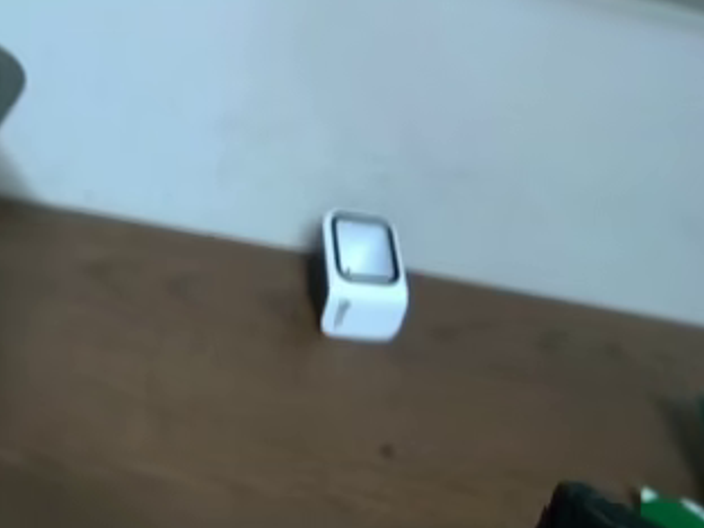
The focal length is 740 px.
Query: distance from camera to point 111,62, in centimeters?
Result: Looks like 71.9 cm.
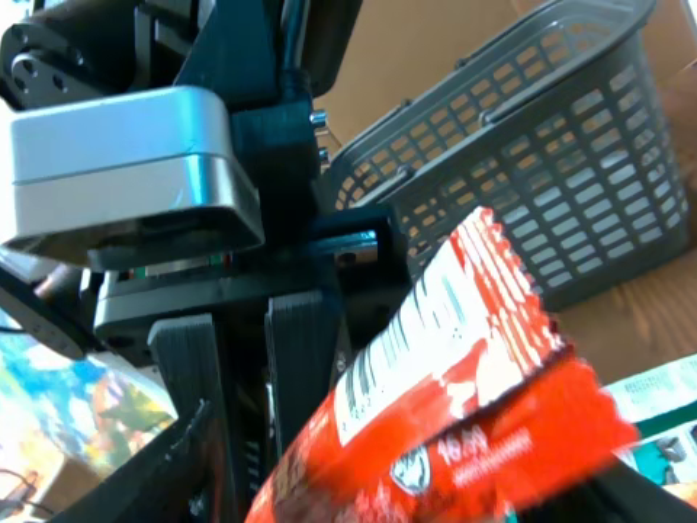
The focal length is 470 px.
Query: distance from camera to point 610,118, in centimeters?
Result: Looks like 44.0 cm.
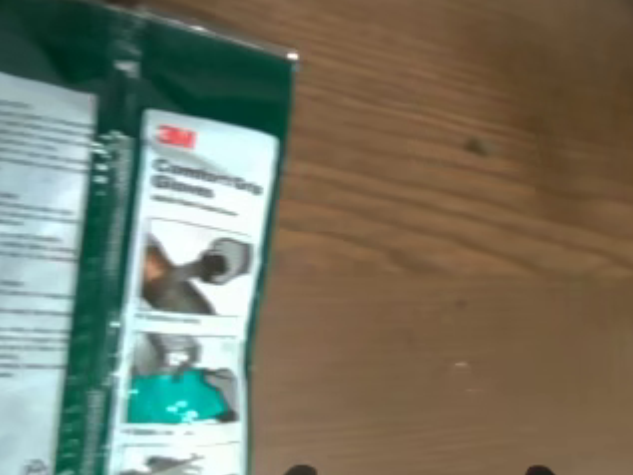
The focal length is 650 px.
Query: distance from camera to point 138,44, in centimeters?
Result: Looks like 29.6 cm.
